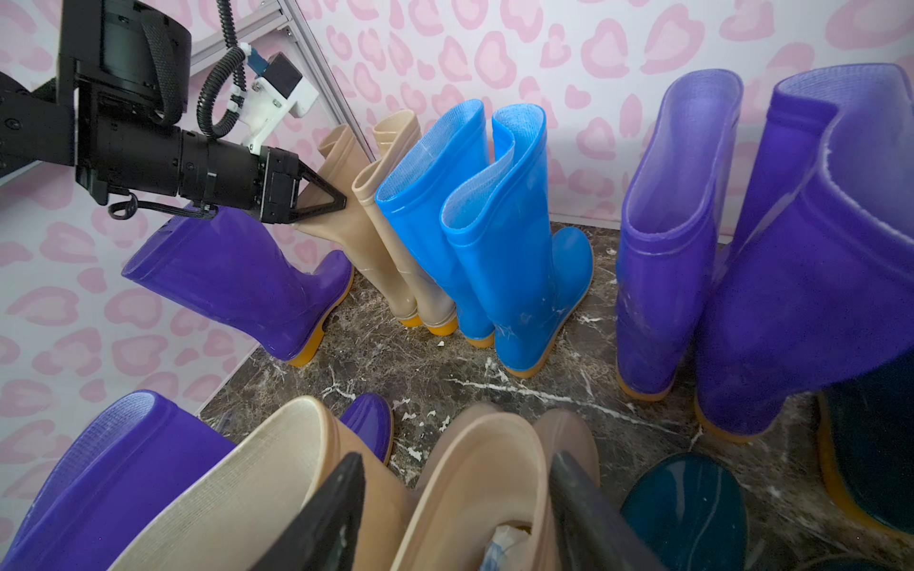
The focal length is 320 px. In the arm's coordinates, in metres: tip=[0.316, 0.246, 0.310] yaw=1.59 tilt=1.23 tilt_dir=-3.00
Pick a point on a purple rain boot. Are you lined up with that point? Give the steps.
Purple rain boot: pixel (807, 318)
Spot straight below the gripper: (558, 564)
Offset right in the picture ≈ 0.178 m
Offset up in the picture ≈ 0.087 m
Picture right, in the arm's axes = (cos(yaw), sin(yaw)) = (cos(1.59), sin(1.59)) = (-0.019, 1.000)
Picture up, in the arm's axes = (-sin(yaw), cos(yaw)) = (-1.000, -0.019)
Move = offset right × picture right + offset up × picture up = 0.178 × (-0.019, 1.000) + 0.087 × (-1.000, -0.019) = (-0.090, 0.176) m
New position = tip + move = (0.316, 0.246) + (-0.090, 0.176) = (0.226, 0.422) m
Distance to move = √((-0.090)² + 0.176²) = 0.198 m
Lined up (within 0.02 m)? 0.198 ≥ 0.02, so no
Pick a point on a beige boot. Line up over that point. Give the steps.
Beige boot: pixel (398, 132)
Spot straight below the gripper: (558, 564)
Offset right in the picture ≈ -0.083 m
Offset up in the picture ≈ 0.356 m
Picture right, in the arm's axes = (cos(yaw), sin(yaw)) = (cos(1.59), sin(1.59)) = (-0.019, 1.000)
Picture up, in the arm's axes = (-sin(yaw), cos(yaw)) = (-1.000, -0.019)
Move = offset right × picture right + offset up × picture up = -0.083 × (-0.019, 1.000) + 0.356 × (-1.000, -0.019) = (-0.354, -0.090) m
New position = tip + move = (0.316, 0.246) + (-0.354, -0.090) = (-0.038, 0.156) m
Distance to move = √((-0.354)² + (-0.090)²) = 0.365 m
Lined up to begin with (within 0.02 m)? 0.365 ≥ 0.02, so no
